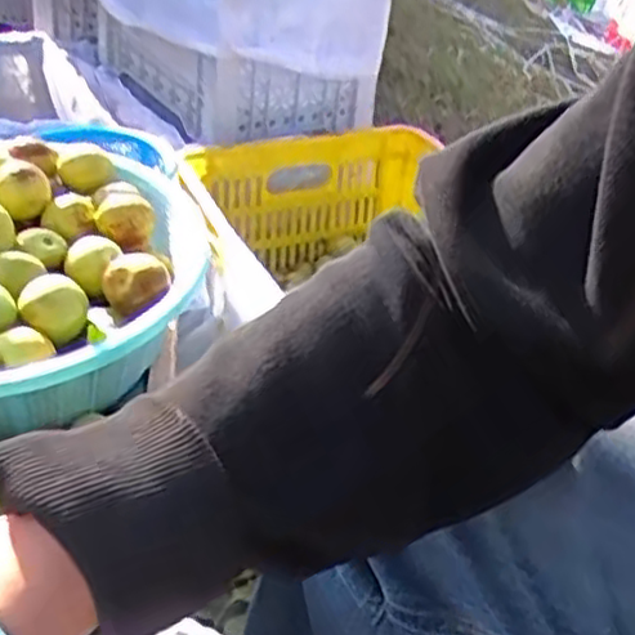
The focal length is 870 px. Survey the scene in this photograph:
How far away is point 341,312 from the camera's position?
1.037ft

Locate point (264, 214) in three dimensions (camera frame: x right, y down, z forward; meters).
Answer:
(-0.072, -0.141, 1.191)

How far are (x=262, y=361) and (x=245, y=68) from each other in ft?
3.084

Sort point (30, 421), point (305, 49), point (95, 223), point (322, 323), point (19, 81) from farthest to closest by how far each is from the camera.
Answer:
point (19, 81) > point (305, 49) > point (95, 223) > point (30, 421) > point (322, 323)

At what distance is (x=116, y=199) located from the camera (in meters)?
0.578

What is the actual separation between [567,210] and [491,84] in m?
1.930

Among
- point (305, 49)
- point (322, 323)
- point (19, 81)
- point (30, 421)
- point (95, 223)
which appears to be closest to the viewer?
point (322, 323)

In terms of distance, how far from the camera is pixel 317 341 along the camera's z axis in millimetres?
311

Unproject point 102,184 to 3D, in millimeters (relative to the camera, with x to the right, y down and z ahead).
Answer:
(-149, -92, 606)

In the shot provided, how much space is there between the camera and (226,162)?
1149mm

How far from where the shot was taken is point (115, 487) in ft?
0.893

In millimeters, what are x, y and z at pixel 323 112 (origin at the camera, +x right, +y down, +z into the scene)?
(10, -306, 1296)

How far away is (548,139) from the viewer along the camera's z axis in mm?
305

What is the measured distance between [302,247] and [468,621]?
0.887m

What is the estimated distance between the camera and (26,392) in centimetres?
44.8

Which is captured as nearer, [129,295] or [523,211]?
[523,211]

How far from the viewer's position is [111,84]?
4.674ft

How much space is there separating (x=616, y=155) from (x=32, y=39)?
1.495 meters

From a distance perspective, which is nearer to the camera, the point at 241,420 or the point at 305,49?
the point at 241,420

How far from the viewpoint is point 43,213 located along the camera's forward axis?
570 mm

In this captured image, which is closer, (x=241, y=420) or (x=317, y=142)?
(x=241, y=420)

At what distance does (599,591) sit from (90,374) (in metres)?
0.274
